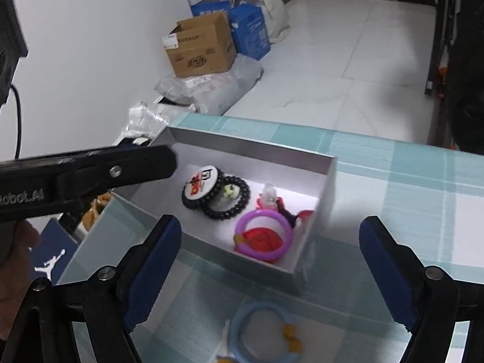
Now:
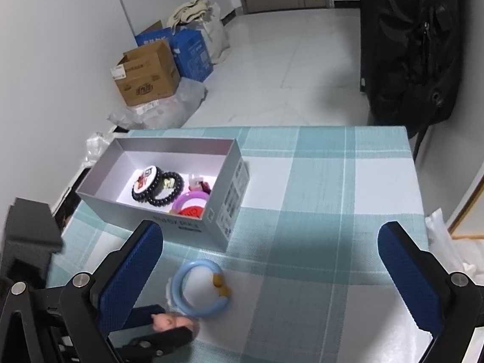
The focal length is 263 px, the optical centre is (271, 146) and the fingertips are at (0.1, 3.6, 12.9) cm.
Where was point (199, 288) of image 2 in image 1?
[264, 337]
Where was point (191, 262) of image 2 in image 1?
[256, 302]
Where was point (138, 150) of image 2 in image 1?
[195, 144]
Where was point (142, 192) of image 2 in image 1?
[197, 200]
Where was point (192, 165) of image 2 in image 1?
[264, 173]
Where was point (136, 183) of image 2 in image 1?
[189, 186]
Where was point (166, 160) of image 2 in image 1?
[230, 163]
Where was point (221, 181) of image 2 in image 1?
[317, 215]
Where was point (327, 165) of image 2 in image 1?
[425, 196]
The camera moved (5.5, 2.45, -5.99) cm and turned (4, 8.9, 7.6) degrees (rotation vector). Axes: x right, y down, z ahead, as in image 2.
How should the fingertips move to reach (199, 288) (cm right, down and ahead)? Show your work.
In image 1: (264, 337)
Lens distortion: too large to triangulate
Estimated depth ≈ 20.8 cm
Right of the camera ≈ -6.6 cm
Down from the camera ≈ 12.9 cm
Offset = (right, down, depth) − fingertips = (-6.6, 12.9, 20.8) − (0.1, 3.6, 12.9) = (-6.7, 9.3, 7.9) cm
Between the fingers? no
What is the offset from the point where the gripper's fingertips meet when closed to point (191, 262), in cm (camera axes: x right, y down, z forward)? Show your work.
In image 1: (256, 302)
Lens distortion: too large to triangulate
Estimated depth ≈ 22.2 cm
Right of the camera ≈ -7.5 cm
Down from the camera ≈ 10.9 cm
Offset = (right, down, depth) − fingertips = (-7.5, 10.9, 22.2) − (0.1, 3.6, 12.9) = (-7.6, 7.3, 9.3) cm
Between the fingers? no
